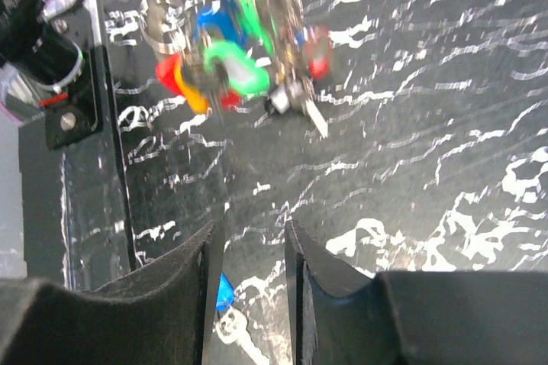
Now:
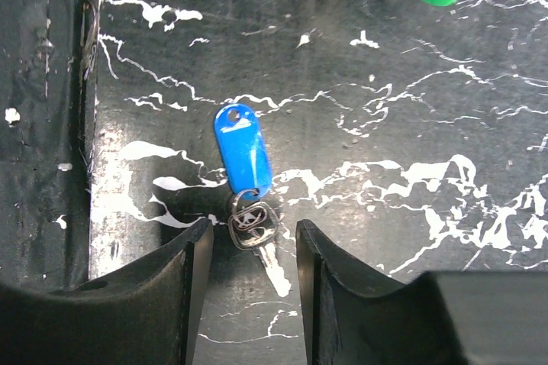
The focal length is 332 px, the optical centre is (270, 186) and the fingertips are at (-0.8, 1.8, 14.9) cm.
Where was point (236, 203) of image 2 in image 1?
[217, 315]
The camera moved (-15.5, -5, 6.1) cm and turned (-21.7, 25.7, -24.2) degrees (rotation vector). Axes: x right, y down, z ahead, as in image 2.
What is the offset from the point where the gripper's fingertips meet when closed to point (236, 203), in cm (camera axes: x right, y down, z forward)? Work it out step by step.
In image 1: (217, 315)
Lens distortion: small
Corrected for the turn = (217, 315) rotated by (21.7, -25.7, 24.2) degrees = (20, 125)
Disparity in x = 20 - 236 = -216 px
Pixels from centre = 20 - 270 = -250 px
Depth = (focal length * move right - pixels from centre * move ahead) / disparity = (332 * (-15.5) - (-250) * 6.1) / (-216) = (-5146 - (-1525)) / (-216) = -3621 / (-216) = 16.8 cm
Right of the camera = (x - centre x) * depth / focal length = (236 - 270) * 16.8 / 332 = -1.7 cm
Down from the camera = (y - centre y) * depth / focal length = (203 - 186) * 16.8 / 332 = 0.9 cm
From the fingertips = (right, down, depth) - fingertips = (-1.7, 0.9, 16.8) - (-0.8, 1.8, 14.9) = (-0.9, -0.9, 1.9) cm
Between the fingers? no
